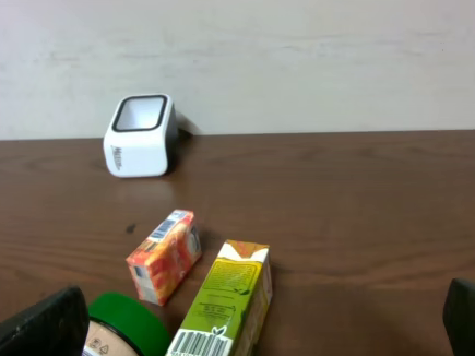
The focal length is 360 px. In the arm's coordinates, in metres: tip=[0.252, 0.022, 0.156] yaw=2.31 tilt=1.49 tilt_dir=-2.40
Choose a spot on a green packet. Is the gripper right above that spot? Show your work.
Green packet: pixel (215, 340)
Spot straight below the gripper: below the picture
Offset right in the picture ≈ -0.034 m
Offset up in the picture ≈ 0.071 m
Picture right, in the arm's axes = (cos(yaw), sin(yaw)) = (cos(2.31), sin(2.31)) = (-0.674, 0.739)
Picture up, in the arm's axes = (-sin(yaw), cos(yaw)) = (-0.739, -0.674)
Move = offset right * picture right + offset up * picture up = -0.034 * (-0.674, 0.739) + 0.071 * (-0.739, -0.674) = (-0.030, -0.073) m
New position = tip + move = (0.252, 0.022) + (-0.030, -0.073) = (0.222, -0.051) m
Length of the move = sqrt((-0.030)^2 + (-0.073)^2) = 0.079 m
Lined up (within 0.02 m)? 0.079 >= 0.02, so no
